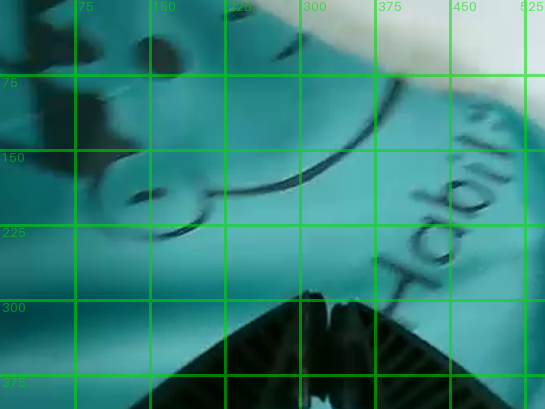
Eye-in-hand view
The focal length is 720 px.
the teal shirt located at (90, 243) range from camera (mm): 186
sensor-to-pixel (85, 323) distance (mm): 191
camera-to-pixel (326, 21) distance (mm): 179
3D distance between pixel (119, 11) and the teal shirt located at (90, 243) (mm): 56
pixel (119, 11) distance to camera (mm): 178
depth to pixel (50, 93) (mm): 180
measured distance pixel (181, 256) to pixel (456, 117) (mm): 78
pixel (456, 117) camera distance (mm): 180
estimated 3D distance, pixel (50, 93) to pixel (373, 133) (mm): 77
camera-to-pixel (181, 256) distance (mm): 186
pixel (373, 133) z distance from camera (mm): 179
